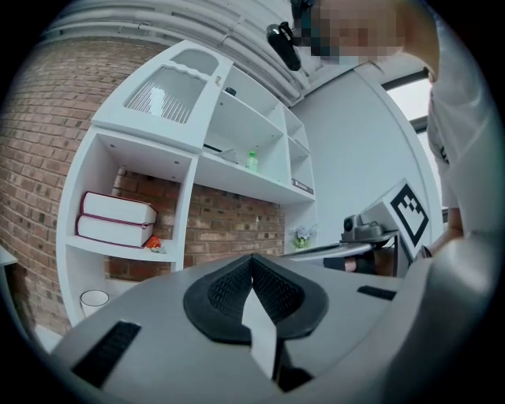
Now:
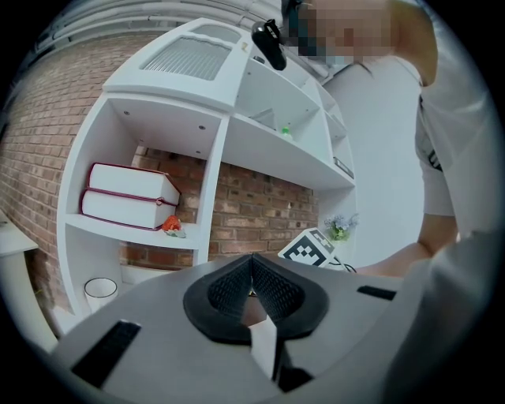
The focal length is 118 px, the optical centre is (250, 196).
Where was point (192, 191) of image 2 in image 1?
[167, 209]
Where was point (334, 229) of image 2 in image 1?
[297, 238]
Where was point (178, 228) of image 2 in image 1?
[159, 246]
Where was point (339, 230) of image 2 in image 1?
[301, 239]
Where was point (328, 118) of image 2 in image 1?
[291, 143]
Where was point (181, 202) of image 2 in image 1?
[158, 220]
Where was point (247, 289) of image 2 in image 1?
on the gripper
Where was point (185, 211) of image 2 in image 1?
[161, 228]
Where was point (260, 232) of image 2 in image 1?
[231, 244]
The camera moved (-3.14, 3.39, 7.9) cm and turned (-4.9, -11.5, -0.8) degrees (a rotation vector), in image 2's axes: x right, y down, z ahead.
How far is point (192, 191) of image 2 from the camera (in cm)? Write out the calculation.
Match in image 1: (167, 209)
Lens distortion: too large to triangulate
Estimated depth ≈ 45.0 cm
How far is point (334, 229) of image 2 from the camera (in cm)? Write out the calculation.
Match in image 1: (297, 238)
Lens distortion: too large to triangulate
Estimated depth ≈ 50.5 cm
